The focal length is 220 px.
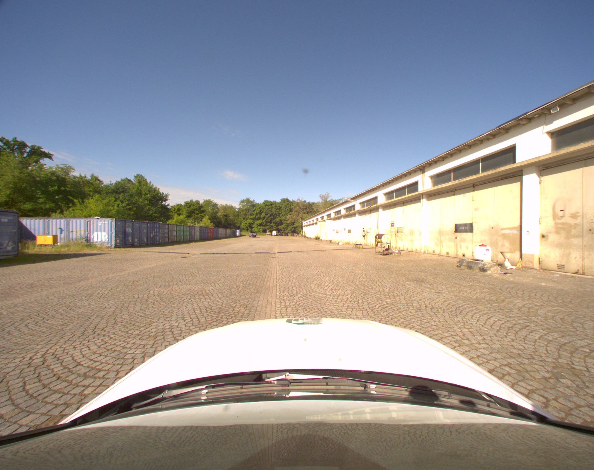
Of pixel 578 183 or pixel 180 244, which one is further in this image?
pixel 180 244

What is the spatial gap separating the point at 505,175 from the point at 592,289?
18.3ft

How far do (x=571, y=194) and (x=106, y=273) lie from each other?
1654 cm

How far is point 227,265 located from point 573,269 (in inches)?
496

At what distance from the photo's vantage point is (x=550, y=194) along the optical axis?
7.69 meters

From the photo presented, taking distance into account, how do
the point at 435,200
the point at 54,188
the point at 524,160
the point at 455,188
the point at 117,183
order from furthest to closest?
the point at 117,183 → the point at 54,188 → the point at 435,200 → the point at 455,188 → the point at 524,160

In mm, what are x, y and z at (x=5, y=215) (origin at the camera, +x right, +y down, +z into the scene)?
(-15070, -892, 11344)

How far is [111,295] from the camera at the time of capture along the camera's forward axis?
17.4ft

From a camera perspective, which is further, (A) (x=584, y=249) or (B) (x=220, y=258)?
(B) (x=220, y=258)

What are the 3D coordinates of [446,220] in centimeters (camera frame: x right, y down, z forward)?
(816, -70, 1244)

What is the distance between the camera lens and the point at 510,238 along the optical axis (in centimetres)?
904

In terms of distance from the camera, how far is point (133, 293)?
5.48 metres

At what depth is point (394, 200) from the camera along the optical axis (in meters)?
17.6

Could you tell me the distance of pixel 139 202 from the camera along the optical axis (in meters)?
51.5

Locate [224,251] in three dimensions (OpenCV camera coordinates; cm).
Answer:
(-619, 146, 1802)

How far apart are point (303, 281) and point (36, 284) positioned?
26.3ft

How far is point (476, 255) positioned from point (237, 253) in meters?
14.1

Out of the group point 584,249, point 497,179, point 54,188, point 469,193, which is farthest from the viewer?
point 54,188

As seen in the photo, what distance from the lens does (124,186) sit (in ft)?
162

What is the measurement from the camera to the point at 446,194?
1248cm

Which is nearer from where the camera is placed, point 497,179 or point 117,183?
point 497,179

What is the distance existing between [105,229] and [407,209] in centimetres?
2468

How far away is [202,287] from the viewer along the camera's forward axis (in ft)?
20.3
